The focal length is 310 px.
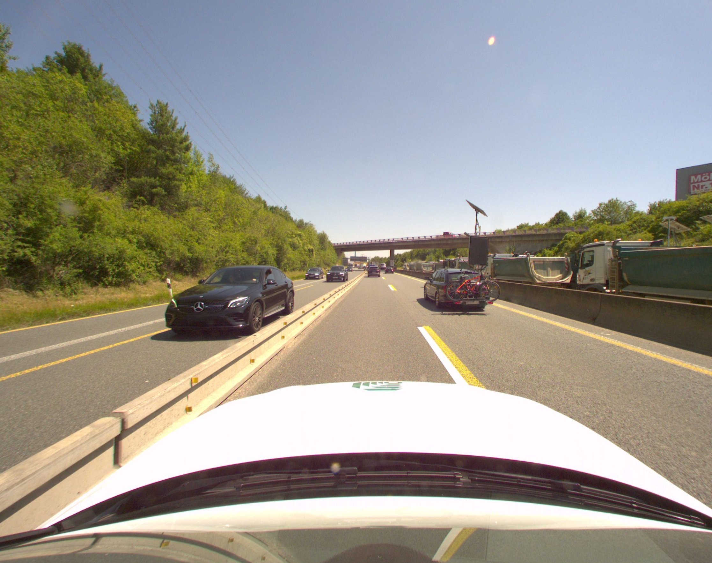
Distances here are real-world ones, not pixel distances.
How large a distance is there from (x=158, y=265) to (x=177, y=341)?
14.9 m

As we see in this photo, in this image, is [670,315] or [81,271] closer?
[670,315]

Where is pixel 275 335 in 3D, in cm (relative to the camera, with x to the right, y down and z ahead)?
(-144, 95, 576)

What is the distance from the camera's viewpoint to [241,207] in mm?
37365

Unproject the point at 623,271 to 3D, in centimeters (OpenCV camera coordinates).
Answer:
(1012, -36, 1107)

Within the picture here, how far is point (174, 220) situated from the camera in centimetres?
2446

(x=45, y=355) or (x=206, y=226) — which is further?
(x=206, y=226)

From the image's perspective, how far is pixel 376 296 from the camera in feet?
52.3

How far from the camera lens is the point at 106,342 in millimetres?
6742

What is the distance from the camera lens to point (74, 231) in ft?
42.4

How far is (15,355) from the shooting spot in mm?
5880

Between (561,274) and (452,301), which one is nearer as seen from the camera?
(452,301)

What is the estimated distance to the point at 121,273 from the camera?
16.0 metres

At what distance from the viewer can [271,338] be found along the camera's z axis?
5556mm

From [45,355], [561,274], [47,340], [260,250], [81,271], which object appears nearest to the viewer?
[45,355]

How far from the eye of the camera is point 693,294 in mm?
8485

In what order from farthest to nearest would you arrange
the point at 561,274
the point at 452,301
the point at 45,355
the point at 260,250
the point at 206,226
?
the point at 260,250, the point at 206,226, the point at 561,274, the point at 452,301, the point at 45,355

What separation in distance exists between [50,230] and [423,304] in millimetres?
14657

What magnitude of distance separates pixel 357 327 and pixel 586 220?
78461mm

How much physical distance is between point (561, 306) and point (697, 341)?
4.31 metres

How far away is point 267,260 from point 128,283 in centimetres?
2041

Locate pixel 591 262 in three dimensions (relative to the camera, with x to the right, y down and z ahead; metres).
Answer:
(10.67, -0.83, 13.33)

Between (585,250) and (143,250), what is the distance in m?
23.1
